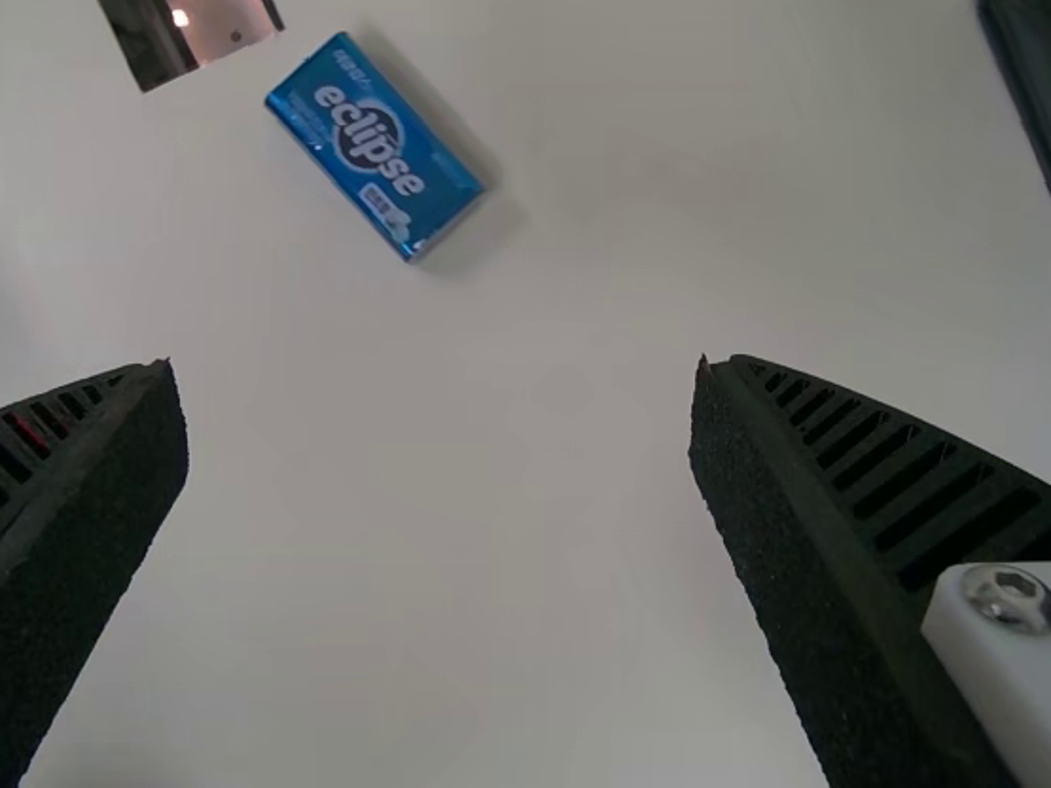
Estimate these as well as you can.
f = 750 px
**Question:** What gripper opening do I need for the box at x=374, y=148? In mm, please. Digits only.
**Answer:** 36

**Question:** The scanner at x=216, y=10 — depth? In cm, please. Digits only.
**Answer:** 26.6

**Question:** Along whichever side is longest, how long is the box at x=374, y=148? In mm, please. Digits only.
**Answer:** 75

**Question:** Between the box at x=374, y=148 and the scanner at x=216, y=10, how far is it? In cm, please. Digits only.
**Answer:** 7.9

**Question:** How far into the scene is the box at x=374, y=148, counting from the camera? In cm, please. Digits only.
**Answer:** 25.5

